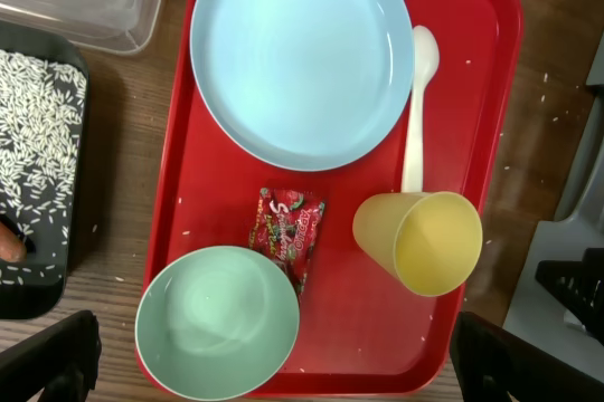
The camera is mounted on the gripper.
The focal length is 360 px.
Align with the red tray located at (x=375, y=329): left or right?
right

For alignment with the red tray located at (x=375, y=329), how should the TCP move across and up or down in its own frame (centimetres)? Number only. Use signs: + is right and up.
10, -20

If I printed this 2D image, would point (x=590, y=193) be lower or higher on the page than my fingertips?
higher

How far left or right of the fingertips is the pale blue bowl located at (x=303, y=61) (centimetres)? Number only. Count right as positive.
2

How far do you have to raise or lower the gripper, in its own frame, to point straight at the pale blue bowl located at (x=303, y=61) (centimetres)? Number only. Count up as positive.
4

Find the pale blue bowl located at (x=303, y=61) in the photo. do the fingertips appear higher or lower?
lower

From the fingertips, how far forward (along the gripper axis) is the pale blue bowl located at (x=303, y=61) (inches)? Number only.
10

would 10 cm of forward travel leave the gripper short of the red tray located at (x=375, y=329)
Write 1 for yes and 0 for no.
1

